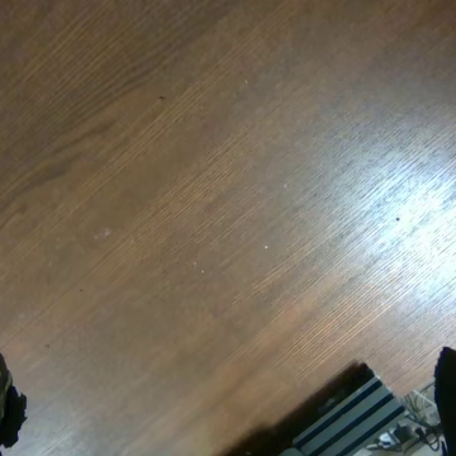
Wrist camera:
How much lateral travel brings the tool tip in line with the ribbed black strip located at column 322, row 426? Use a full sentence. I need to move sideways to line up with the ribbed black strip located at column 322, row 426, and the move is 0.109m right.
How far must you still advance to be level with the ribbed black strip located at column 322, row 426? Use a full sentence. Depth-wise, along the approach, the ribbed black strip located at column 322, row 426 lies in front of the fingers by 0.208m.
